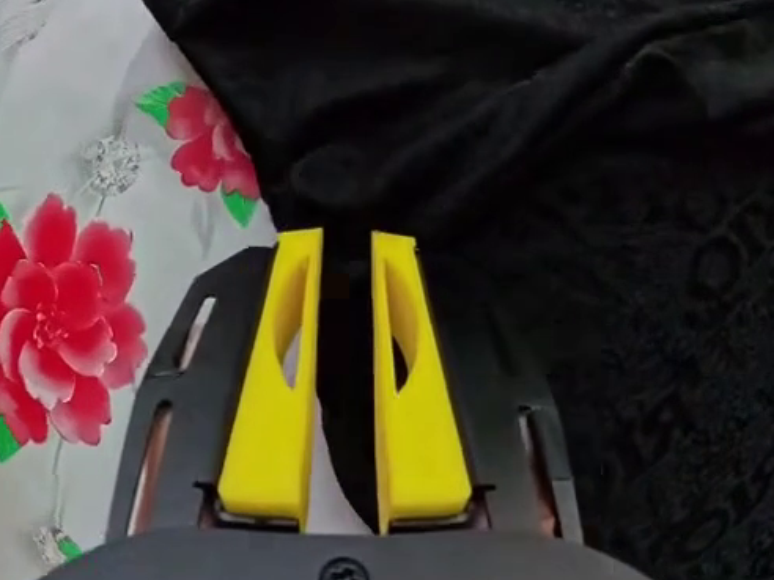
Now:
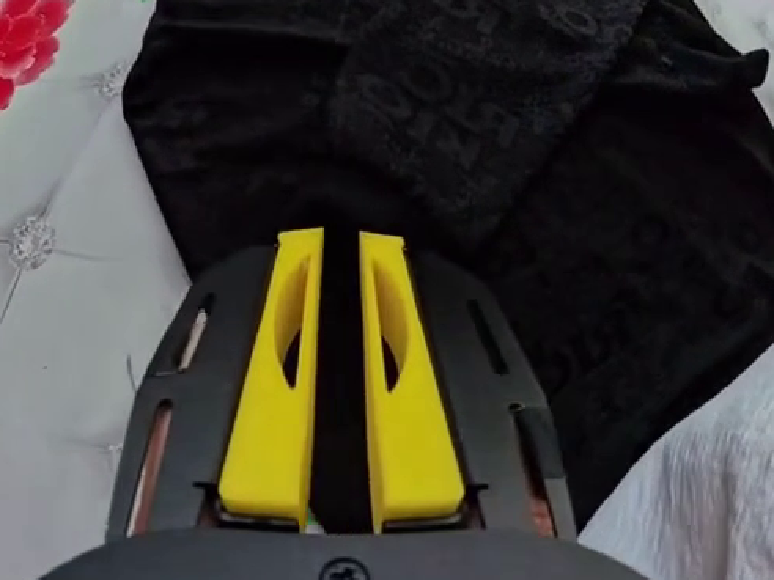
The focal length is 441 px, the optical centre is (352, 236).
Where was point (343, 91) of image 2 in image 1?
[598, 349]
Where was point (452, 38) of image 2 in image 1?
[710, 210]
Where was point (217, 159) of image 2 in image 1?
hidden
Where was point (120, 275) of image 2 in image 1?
out of view
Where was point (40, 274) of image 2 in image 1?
out of view
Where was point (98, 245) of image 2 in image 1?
out of view
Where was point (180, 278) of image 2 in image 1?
out of view
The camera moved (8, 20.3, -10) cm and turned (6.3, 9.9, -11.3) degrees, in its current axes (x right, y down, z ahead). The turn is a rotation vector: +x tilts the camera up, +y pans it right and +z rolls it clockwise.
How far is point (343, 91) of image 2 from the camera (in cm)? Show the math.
In image 1: (598, 349)
Lens distortion: too large to triangulate
Estimated depth ≈ 30.7 cm
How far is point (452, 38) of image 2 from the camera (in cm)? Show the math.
In image 1: (710, 210)
Lens distortion: too large to triangulate
Estimated depth ≈ 32.7 cm
